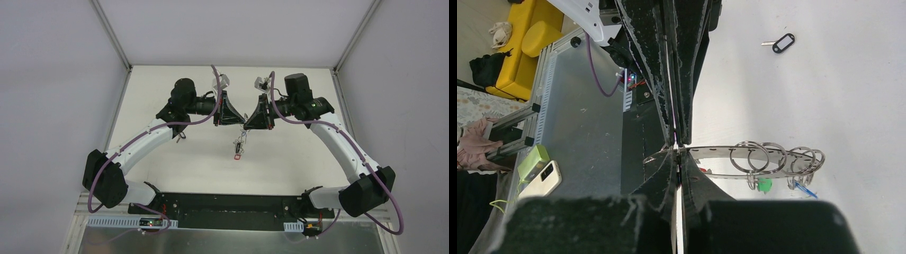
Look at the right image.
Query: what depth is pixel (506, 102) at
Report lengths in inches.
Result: 85.7 in
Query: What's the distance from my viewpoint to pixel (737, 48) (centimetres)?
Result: 48.8 cm
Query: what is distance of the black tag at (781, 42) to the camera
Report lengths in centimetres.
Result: 43.5 cm
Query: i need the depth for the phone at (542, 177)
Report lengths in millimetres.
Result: 634 mm
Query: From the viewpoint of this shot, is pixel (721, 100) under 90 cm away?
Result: yes
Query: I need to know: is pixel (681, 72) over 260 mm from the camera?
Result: no
